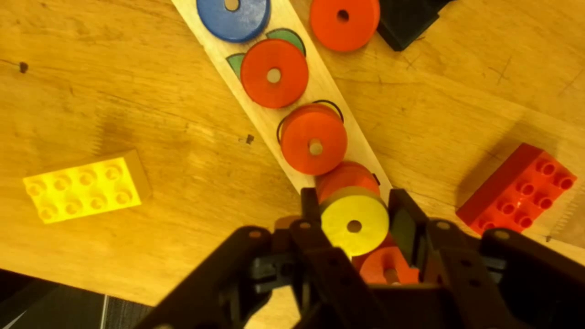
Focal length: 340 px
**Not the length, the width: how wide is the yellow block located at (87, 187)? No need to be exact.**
3 cm

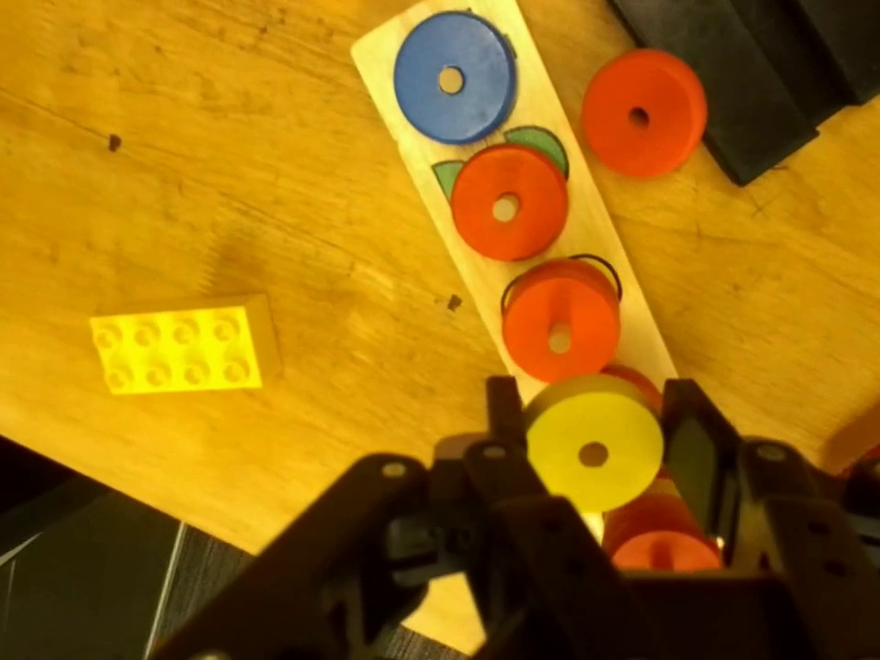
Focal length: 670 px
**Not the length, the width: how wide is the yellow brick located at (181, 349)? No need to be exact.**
3 cm

